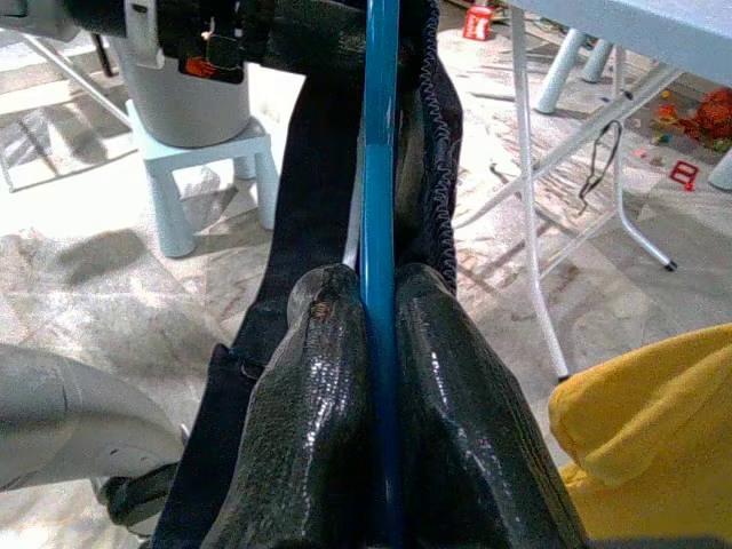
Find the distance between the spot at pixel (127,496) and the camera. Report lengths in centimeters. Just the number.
42
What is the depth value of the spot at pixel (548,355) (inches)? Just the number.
40
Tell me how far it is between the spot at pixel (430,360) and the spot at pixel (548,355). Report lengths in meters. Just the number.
1.06
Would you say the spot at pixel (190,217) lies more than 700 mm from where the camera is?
yes
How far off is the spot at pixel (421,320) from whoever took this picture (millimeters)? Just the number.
71
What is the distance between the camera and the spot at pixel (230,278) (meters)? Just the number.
1.13
